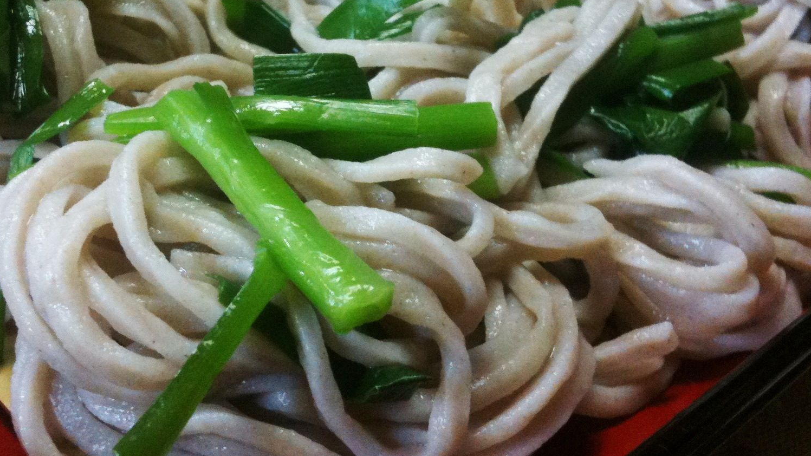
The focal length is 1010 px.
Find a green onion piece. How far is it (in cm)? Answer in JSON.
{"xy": [293, 115], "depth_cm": 13.5}
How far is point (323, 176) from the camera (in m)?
0.13
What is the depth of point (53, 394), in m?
0.13
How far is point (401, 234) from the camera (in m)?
0.13
